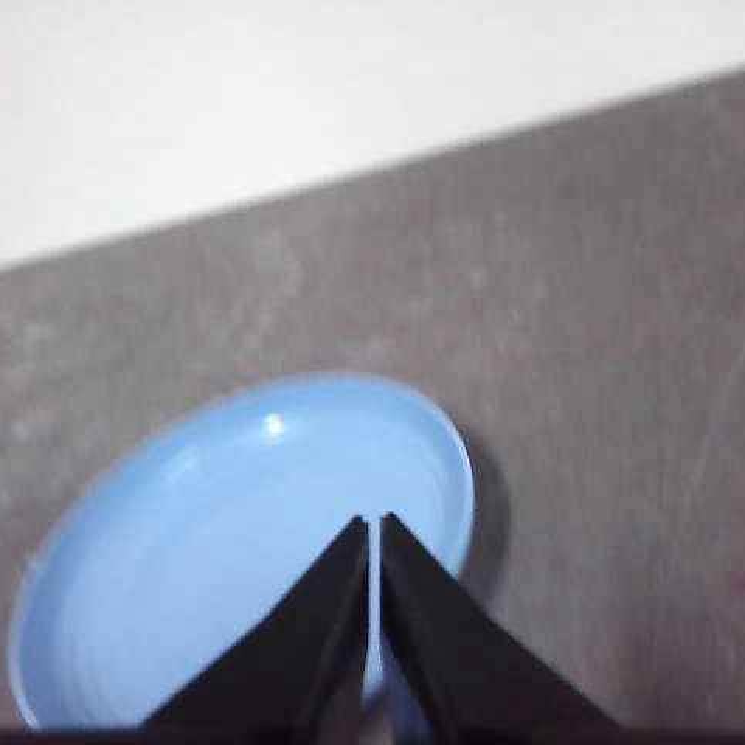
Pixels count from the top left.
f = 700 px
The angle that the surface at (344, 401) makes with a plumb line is 34°.
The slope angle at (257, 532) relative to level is 1°.
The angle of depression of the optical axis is 32°.
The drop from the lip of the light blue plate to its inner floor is 1.0 inches.
